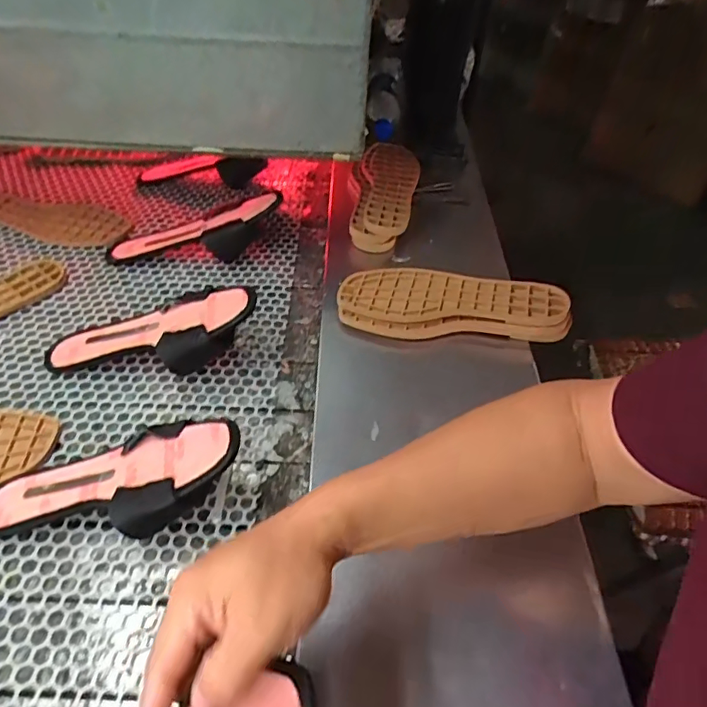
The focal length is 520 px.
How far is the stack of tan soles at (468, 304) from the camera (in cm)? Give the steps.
Edges: (335, 301), (570, 304)
Physical size ≈ 27.3 cm
Apparent size = √((570 - 335)² + (304 - 301)²) = 235 px
Distance = focal length × physical size / apparent size = 520 × 27.3 / 235 = 60.4 cm
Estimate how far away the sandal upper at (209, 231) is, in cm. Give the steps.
Edges: (108, 259), (283, 200)
Physical size ≈ 25.6 cm
Apparent size = √((283 - 108)² + (259 - 200)²) = 185 px
Distance = focal length × physical size / apparent size = 520 × 25.6 / 185 = 72.0 cm
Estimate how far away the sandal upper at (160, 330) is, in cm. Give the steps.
Edges: (48, 369), (256, 298)
Physical size ≈ 25.1 cm
Apparent size = √((256 - 48)² + (369 - 298)²) = 220 px
Distance = focal length × physical size / apparent size = 520 × 25.1 / 220 = 59.3 cm
